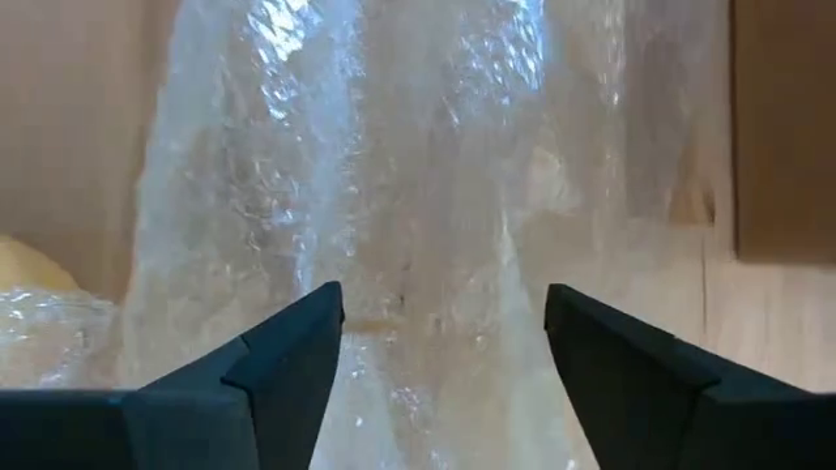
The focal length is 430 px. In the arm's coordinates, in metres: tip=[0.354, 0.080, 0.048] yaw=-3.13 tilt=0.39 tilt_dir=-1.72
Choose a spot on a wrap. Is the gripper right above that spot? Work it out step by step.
Wrap: at (431, 196)
Going straight down, the gripper lands at: (432, 284)
Gap right in the image ~ -0.001 m
Gap up in the image ~ 0.037 m
Image right, in the arm's axes = (cos(yaw), sin(yaw)) = (cos(-3.13), sin(-3.13)) = (-1.000, -0.012)
Image up, in the arm's axes = (-sin(yaw), cos(yaw)) = (0.012, -1.000)
Move = gap right * image right + gap up * image up = -0.001 * (-1.000, -0.012) + 0.037 * (0.012, -1.000) = (0.001, -0.037) m
Target = tip + move = (0.354, 0.080) + (0.001, -0.037) = (0.355, 0.043) m
Distance to move = sqrt(0.001**2 + (-0.037)**2) = 0.037 m
Lined up (within 0.02 m)? 0.037 >= 0.02, so no
